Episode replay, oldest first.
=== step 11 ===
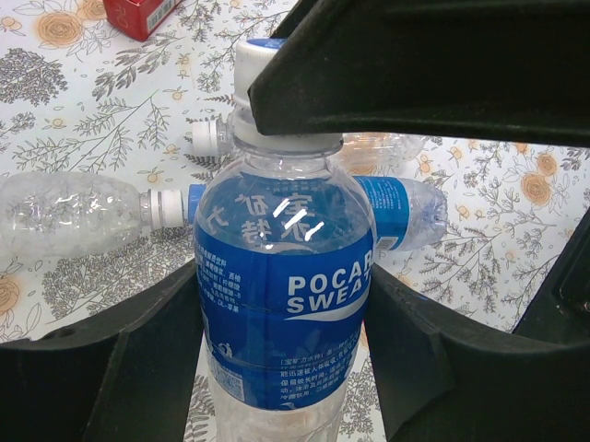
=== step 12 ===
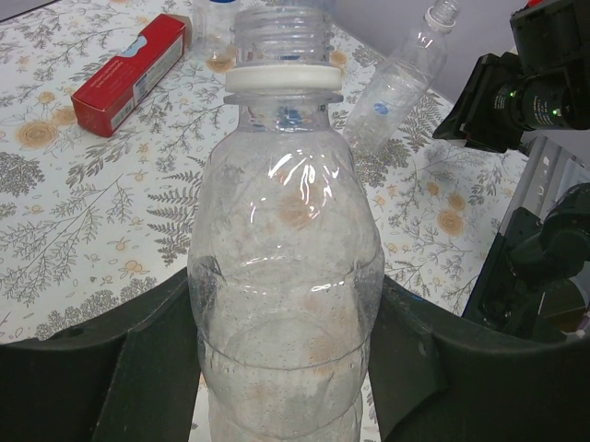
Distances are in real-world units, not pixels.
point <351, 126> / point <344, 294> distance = 44.4 cm
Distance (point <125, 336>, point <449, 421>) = 6.5 cm
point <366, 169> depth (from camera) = 50.4 cm
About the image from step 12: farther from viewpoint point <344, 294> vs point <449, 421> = Point <344, 294>
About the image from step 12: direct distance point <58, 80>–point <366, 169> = 41.8 cm
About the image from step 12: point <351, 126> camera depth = 50.2 cm
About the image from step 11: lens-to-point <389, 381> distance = 10.6 cm
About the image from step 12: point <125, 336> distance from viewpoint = 7.3 cm
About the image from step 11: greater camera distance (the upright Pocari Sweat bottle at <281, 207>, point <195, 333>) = Point <195, 333>
